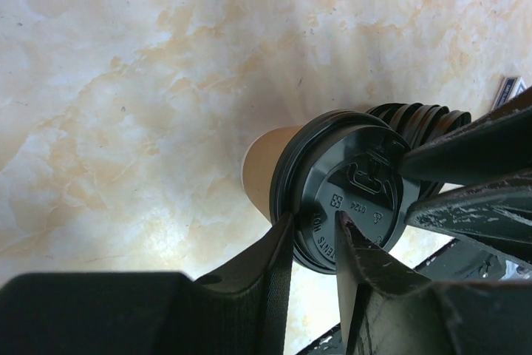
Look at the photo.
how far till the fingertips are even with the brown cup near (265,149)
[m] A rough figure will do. 0.07 m
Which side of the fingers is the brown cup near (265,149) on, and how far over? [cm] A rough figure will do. 3 cm left
